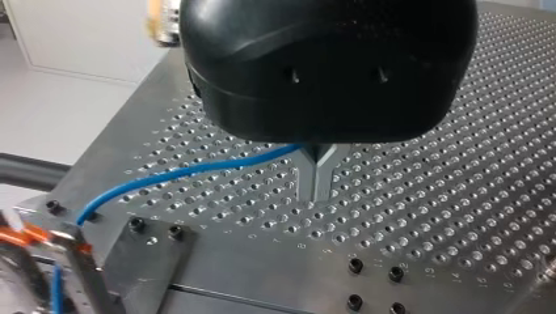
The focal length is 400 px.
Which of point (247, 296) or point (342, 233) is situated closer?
point (247, 296)

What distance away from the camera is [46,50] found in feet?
5.288

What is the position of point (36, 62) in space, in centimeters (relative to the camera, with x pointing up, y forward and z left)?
(43.3, 166.2, 101.9)

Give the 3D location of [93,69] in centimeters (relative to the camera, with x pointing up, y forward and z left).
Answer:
(39.5, 164.6, 77.1)

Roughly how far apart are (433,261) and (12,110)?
5.396 feet

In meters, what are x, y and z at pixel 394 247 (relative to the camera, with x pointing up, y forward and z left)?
(-0.067, 0.323, -0.091)

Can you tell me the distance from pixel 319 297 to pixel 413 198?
14.0 centimetres

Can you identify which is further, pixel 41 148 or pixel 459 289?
pixel 41 148

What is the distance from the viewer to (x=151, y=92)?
453 millimetres

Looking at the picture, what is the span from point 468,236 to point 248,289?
0.636ft

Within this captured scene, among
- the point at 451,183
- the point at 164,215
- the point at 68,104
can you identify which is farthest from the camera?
the point at 68,104

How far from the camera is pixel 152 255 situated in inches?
11.57

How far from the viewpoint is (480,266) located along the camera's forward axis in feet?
1.039

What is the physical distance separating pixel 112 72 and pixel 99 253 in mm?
1525

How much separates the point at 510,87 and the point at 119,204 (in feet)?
1.662

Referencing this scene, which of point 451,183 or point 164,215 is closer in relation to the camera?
point 164,215

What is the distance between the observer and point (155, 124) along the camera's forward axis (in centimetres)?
41.1

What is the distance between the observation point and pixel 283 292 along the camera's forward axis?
285 mm

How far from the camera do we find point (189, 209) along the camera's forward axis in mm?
332

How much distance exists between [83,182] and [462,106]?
427mm

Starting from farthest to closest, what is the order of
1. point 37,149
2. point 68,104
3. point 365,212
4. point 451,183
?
point 68,104
point 37,149
point 451,183
point 365,212

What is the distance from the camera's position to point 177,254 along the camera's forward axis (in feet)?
0.974

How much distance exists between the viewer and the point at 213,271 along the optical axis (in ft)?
0.959
